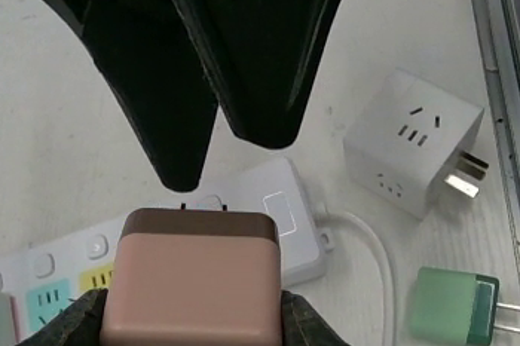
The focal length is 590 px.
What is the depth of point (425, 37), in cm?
41.9
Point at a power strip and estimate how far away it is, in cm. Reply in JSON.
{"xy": [42, 276], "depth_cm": 40.6}
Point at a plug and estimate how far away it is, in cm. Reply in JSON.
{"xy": [190, 333], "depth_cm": 12.5}
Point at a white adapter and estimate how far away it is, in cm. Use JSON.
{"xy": [409, 143], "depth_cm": 33.5}
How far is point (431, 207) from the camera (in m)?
0.38
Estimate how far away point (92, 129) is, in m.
0.47
